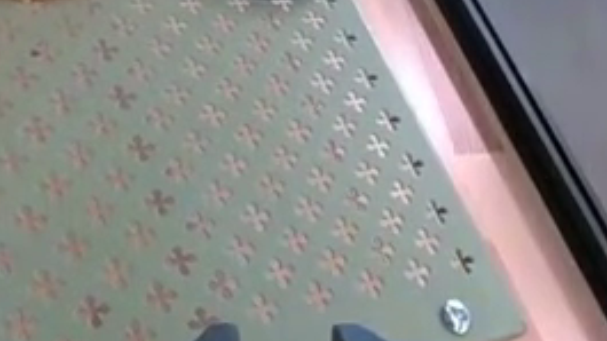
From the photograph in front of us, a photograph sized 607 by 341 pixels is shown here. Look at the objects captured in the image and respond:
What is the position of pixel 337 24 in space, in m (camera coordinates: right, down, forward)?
(0.010, -0.046, 0.244)

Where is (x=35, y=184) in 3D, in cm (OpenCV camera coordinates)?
(-6.2, 0.3, 16.8)

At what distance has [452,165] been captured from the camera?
1.444 feet

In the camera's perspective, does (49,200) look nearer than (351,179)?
Yes

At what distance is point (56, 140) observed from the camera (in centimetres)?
17.7

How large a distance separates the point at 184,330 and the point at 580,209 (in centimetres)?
33.3

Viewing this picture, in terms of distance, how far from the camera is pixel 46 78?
18.6cm

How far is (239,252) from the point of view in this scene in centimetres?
18.1

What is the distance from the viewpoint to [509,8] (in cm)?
220.0

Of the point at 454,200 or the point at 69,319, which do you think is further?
the point at 454,200

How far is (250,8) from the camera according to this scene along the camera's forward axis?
0.762 ft

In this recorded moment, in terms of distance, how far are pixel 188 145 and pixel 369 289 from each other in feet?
0.195

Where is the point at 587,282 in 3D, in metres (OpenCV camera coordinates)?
(0.159, 0.064, 0.432)

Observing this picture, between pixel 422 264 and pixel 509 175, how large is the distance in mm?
268

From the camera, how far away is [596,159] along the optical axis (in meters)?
1.985

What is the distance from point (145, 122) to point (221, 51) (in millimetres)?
38

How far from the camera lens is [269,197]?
0.640 feet

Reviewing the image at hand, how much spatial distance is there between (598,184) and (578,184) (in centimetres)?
158.8

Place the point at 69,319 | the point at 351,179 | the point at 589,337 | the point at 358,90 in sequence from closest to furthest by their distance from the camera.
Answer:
the point at 69,319 → the point at 351,179 → the point at 358,90 → the point at 589,337

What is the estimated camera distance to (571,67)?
2.159 m

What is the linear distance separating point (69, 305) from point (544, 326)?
1.007 ft

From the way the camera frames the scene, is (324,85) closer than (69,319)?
No

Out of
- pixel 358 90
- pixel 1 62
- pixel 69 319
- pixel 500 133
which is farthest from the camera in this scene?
pixel 500 133
